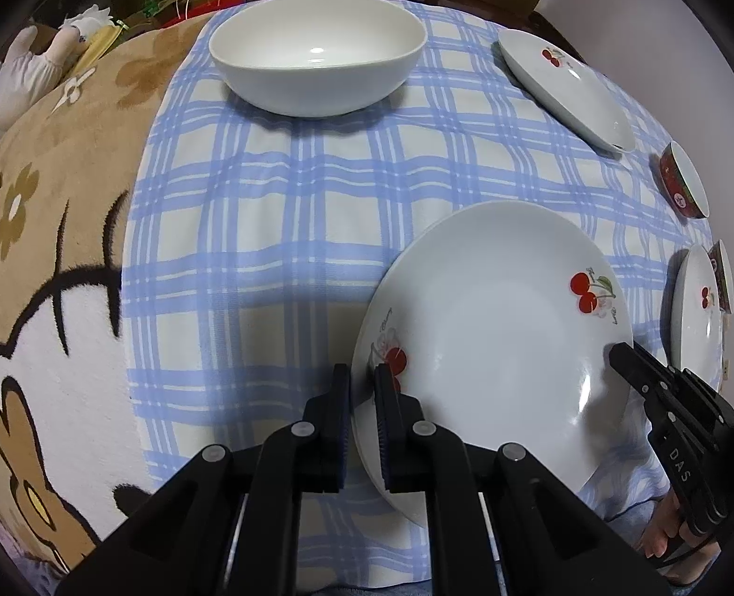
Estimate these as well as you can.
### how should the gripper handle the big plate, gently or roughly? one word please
gently

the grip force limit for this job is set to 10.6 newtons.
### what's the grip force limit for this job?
the grip force limit is 10.6 newtons.

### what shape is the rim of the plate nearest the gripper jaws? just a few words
round, like a circle

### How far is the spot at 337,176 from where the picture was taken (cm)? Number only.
14.7

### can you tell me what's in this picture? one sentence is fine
black gripper jaws are over a white plate with cherries on it, with other dishes around it on a blue and white checked cloth.

